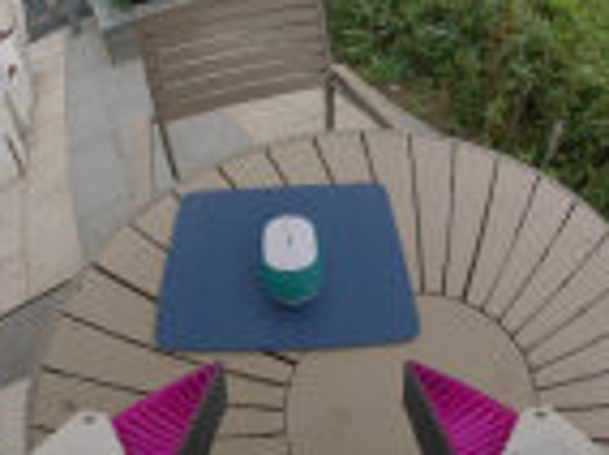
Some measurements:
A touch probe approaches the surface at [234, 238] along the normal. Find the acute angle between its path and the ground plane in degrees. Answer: 90
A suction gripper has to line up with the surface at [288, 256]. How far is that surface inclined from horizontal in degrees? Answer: 10
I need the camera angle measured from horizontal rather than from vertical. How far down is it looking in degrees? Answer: 50
